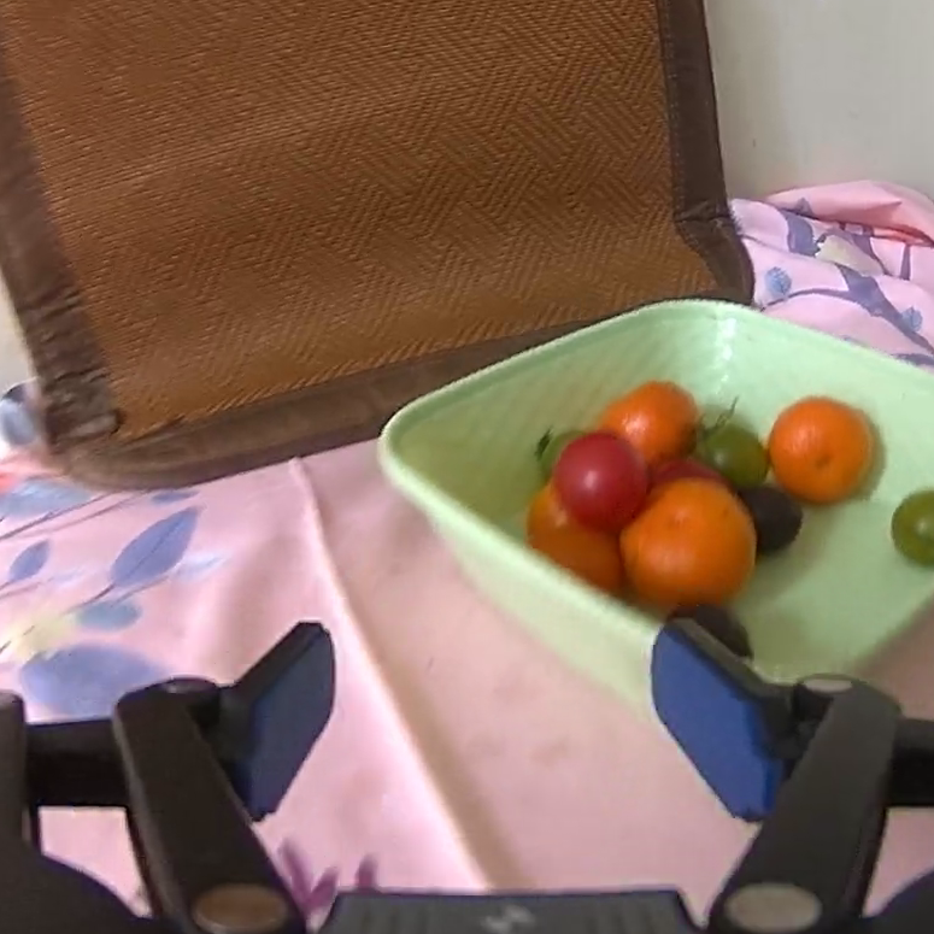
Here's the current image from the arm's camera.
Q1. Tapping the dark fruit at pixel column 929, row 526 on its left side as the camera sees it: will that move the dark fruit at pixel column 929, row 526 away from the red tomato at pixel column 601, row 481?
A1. yes

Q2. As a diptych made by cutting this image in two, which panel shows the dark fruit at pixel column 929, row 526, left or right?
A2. right

